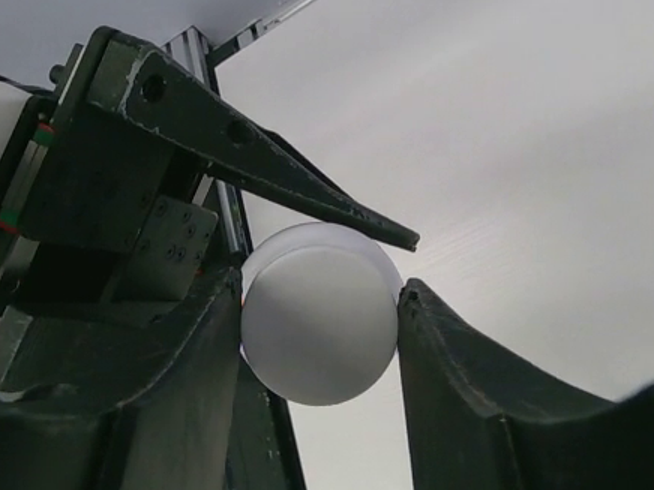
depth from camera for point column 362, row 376 14.8cm
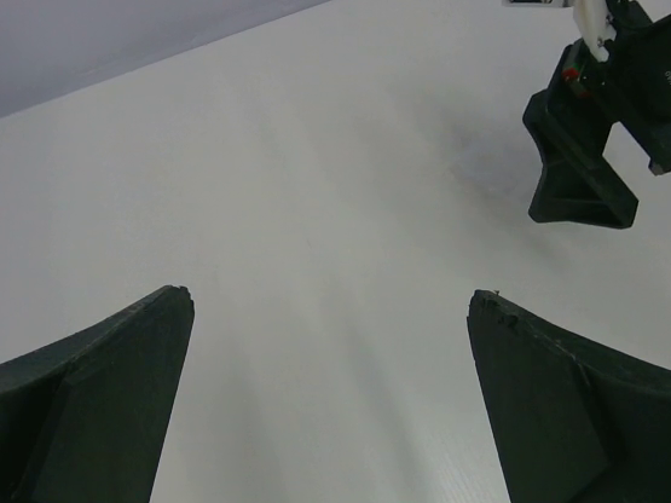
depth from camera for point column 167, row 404 13.1cm
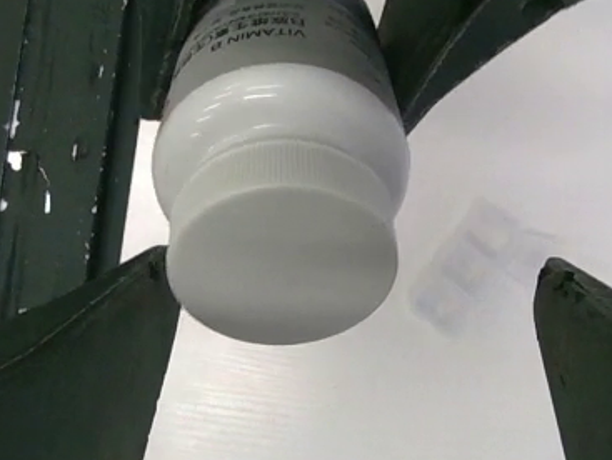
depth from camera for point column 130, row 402 12.6cm
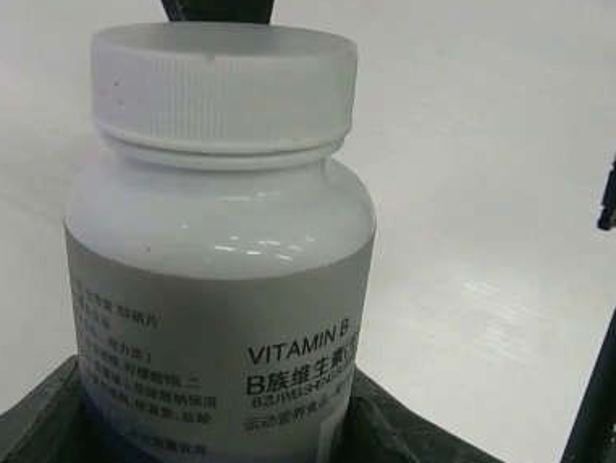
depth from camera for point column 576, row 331 35.2cm
